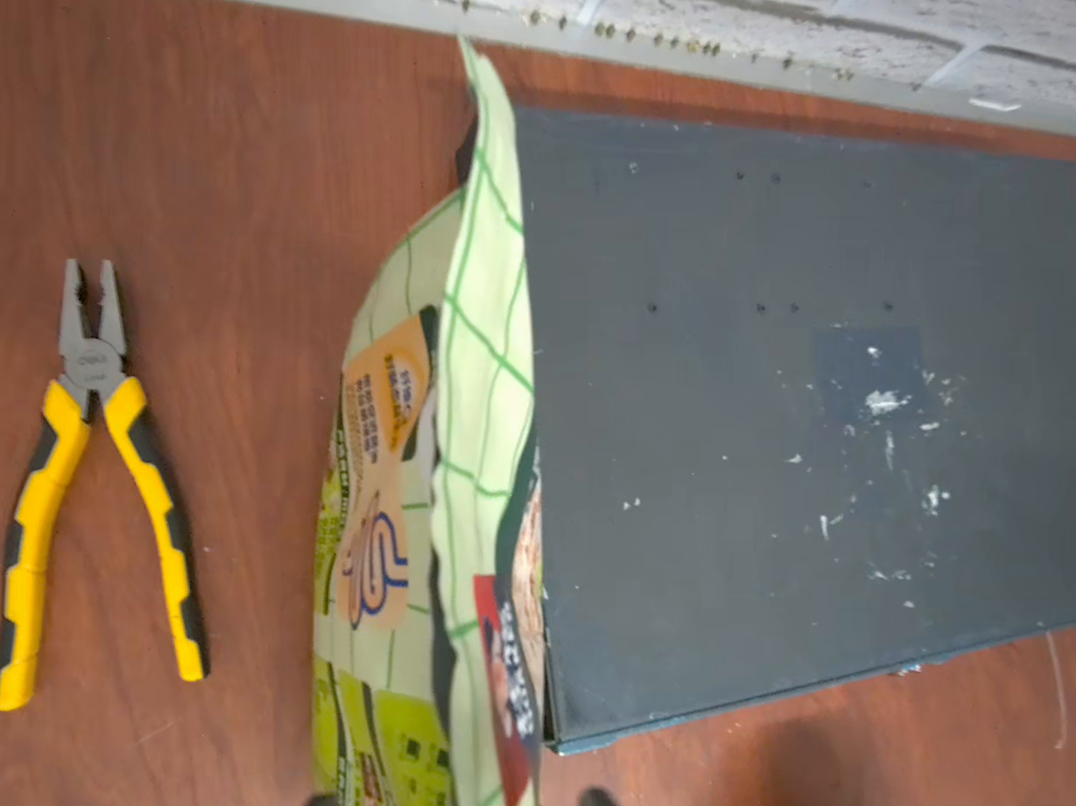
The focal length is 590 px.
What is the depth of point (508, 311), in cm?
9.4
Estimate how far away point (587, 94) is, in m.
0.37
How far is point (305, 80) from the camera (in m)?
0.31
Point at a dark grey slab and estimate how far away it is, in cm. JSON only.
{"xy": [800, 532], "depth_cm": 30.0}
